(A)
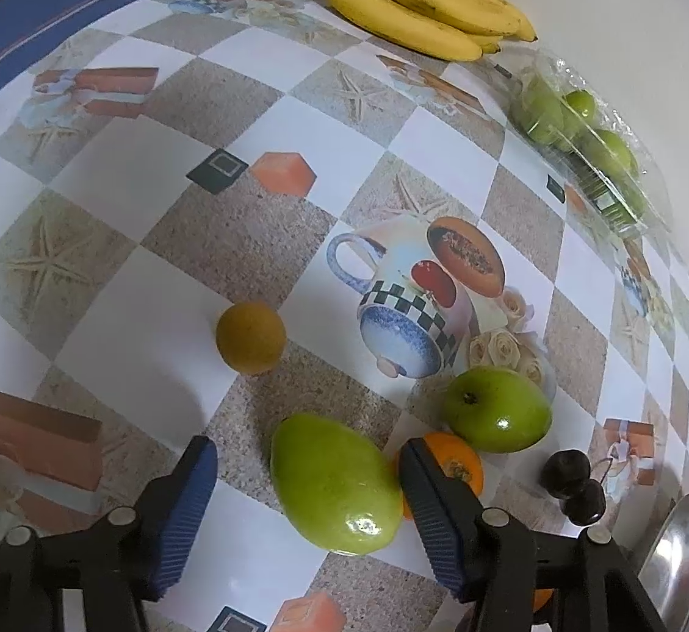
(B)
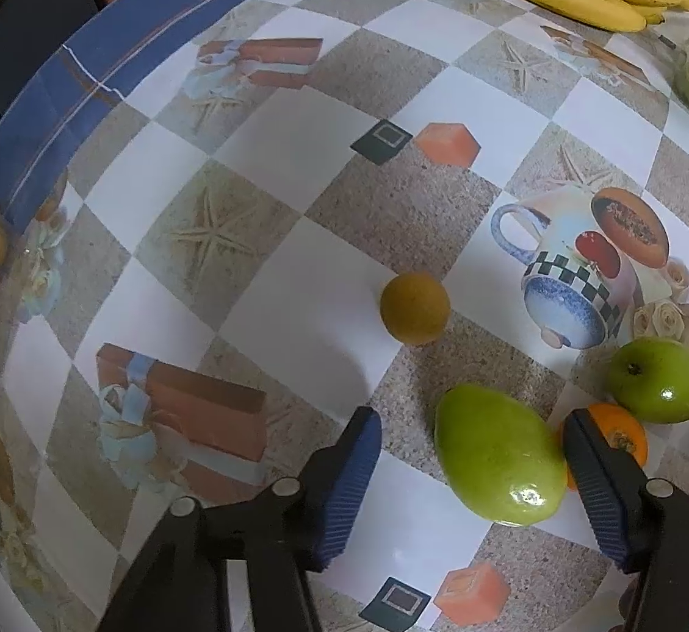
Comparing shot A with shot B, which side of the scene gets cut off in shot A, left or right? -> Left
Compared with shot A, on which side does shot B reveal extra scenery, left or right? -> Left
